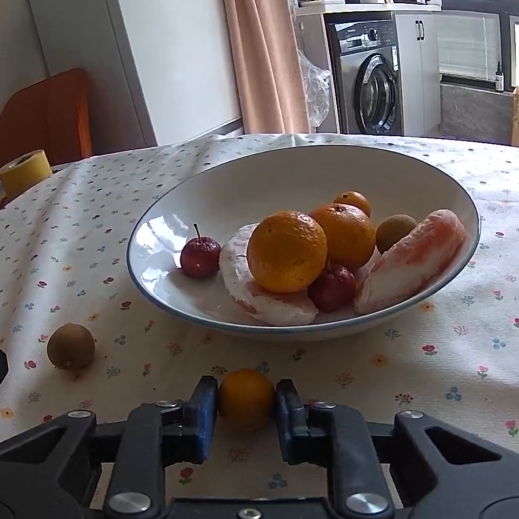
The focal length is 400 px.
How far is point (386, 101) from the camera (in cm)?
172.8
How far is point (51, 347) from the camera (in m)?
0.202
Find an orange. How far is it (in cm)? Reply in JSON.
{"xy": [286, 248], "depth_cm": 18.1}
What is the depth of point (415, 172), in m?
0.253
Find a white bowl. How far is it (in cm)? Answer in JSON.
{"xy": [244, 190], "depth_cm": 30.0}
